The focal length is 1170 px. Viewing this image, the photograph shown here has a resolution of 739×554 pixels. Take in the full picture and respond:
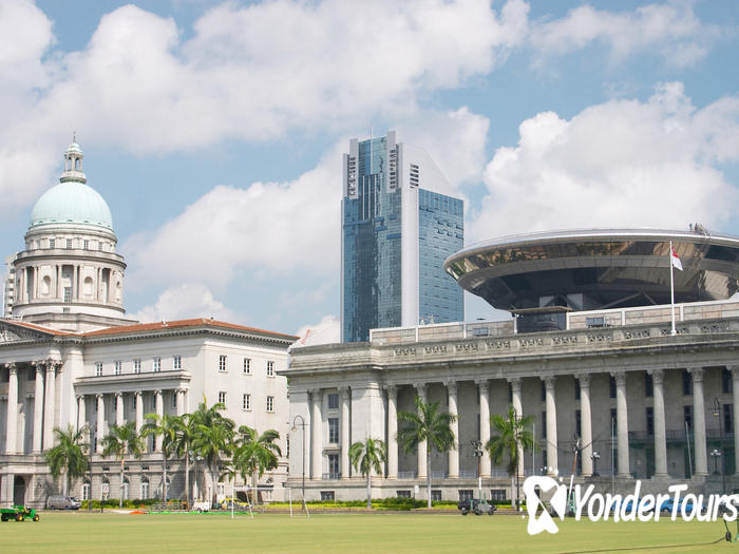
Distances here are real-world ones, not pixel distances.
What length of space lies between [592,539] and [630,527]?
528 inches

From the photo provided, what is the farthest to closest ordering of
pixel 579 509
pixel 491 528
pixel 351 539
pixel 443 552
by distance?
pixel 579 509, pixel 491 528, pixel 351 539, pixel 443 552

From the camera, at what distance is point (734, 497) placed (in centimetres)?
7461

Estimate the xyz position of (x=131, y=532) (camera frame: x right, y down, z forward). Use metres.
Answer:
(-11.72, 12.57, 57.36)

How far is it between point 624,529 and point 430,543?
48.2ft

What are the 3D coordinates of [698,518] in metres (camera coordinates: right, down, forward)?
(20.33, 14.94, 72.10)

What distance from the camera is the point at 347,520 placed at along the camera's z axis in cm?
7887

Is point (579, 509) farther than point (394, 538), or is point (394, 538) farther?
point (579, 509)

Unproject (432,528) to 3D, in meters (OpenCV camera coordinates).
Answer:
(3.31, 13.23, 61.41)

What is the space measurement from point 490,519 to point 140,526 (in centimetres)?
2335

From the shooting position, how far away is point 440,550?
39880mm

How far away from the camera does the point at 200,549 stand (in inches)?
1594

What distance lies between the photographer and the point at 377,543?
146 feet

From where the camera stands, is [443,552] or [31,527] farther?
[31,527]

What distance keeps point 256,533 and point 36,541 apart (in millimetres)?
11599

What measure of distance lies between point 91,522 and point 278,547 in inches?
1491

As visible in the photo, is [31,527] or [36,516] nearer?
[31,527]

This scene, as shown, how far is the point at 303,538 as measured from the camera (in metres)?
49.1

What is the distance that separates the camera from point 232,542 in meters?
45.4

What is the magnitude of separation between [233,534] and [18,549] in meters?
14.7

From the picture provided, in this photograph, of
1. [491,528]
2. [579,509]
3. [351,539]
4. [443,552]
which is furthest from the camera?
[579,509]

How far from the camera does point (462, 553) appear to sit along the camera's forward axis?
3791cm

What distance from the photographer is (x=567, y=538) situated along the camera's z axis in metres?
46.2
